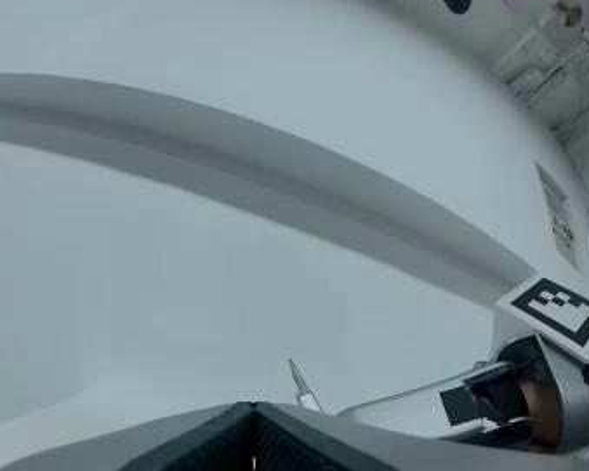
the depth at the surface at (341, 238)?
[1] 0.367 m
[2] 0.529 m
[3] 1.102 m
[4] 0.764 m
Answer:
4
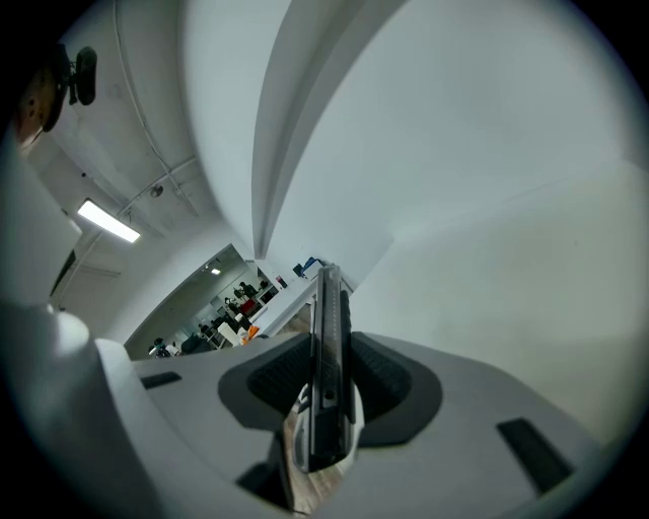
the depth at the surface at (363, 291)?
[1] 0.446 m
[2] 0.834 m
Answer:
1
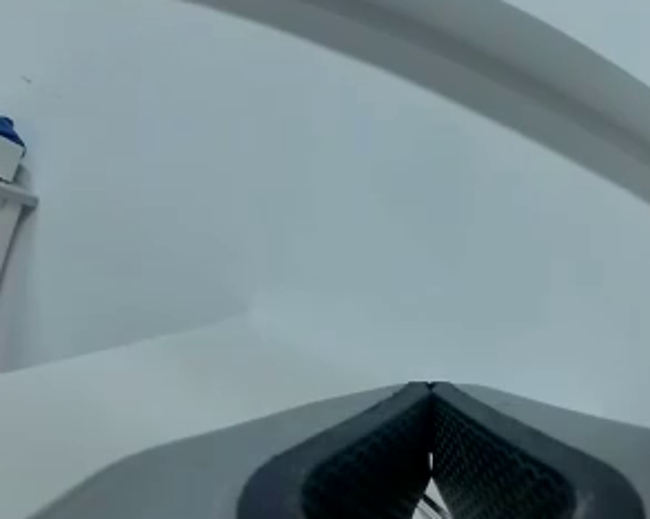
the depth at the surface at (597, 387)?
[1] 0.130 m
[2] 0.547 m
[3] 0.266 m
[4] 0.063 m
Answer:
2
